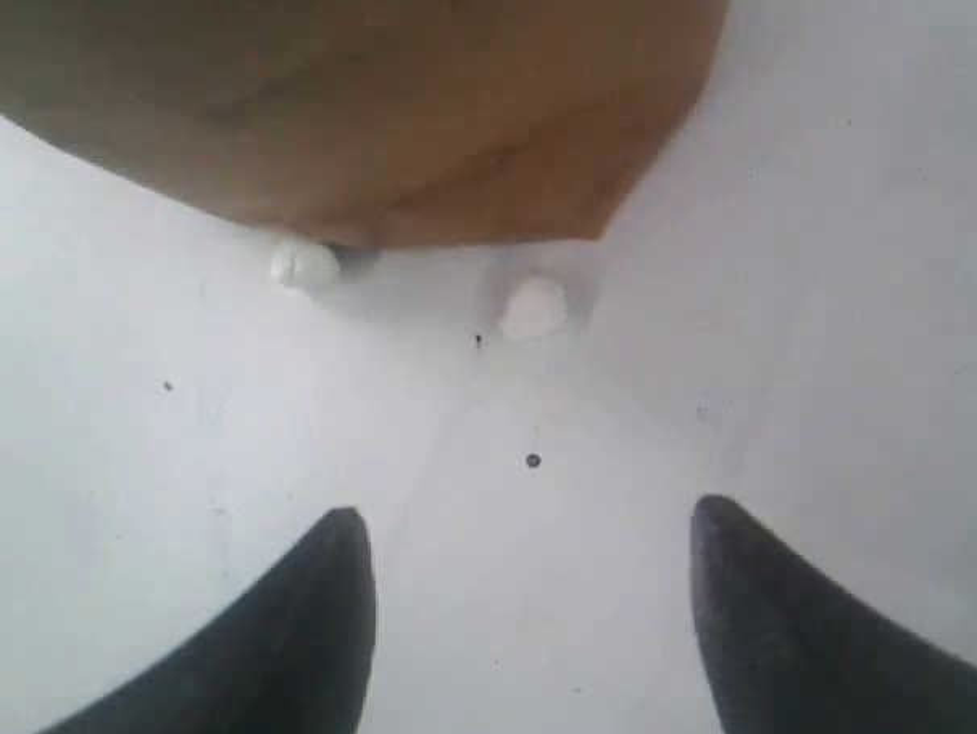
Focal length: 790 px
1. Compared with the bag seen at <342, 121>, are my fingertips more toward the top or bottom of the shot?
The fingertips are nearer the bottom of the shot than the bag seen at <342, 121>.
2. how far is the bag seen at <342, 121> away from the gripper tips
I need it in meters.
0.107 m in a straight line.
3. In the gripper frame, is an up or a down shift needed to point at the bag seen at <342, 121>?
It's up in the gripper's frame.
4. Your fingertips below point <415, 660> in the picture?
No.
